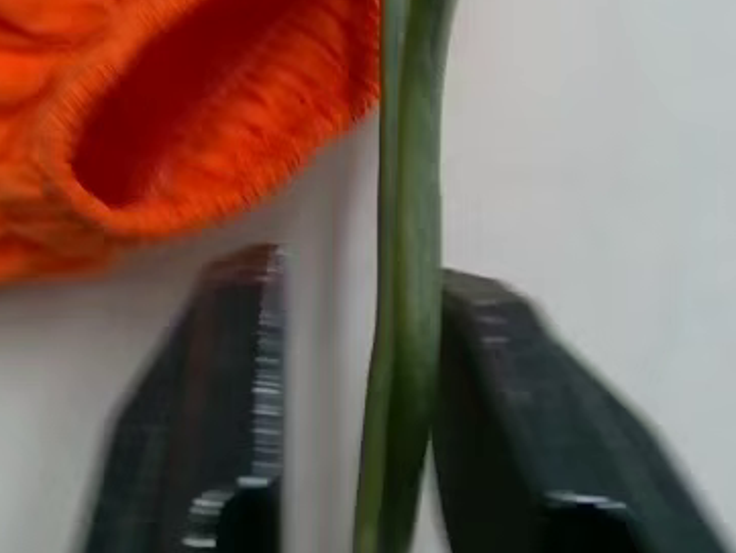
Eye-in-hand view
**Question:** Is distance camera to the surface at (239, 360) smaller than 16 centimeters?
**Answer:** yes

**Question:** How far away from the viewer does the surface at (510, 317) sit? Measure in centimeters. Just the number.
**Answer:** 8

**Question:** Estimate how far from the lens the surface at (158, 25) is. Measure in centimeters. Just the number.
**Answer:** 10

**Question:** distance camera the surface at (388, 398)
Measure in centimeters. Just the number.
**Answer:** 8

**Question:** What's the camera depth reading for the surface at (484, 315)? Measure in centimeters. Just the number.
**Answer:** 8

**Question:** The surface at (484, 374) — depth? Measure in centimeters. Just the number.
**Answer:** 7

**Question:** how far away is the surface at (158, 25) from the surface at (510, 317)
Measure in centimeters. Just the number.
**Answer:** 6

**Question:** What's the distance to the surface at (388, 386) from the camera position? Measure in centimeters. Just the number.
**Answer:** 8

